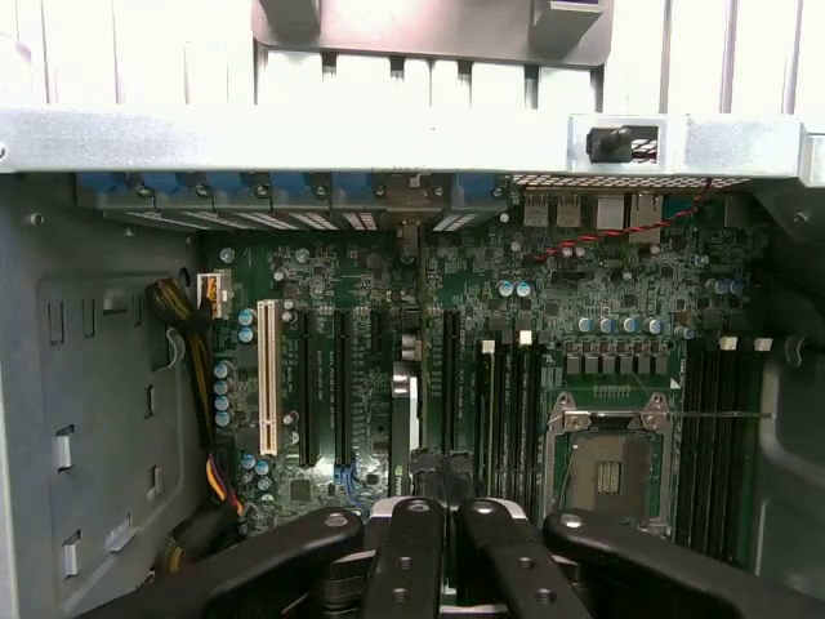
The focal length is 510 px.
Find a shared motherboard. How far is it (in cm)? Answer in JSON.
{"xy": [513, 347], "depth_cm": 28.9}
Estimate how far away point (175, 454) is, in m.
0.258
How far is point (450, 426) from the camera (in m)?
0.294
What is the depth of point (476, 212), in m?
0.184
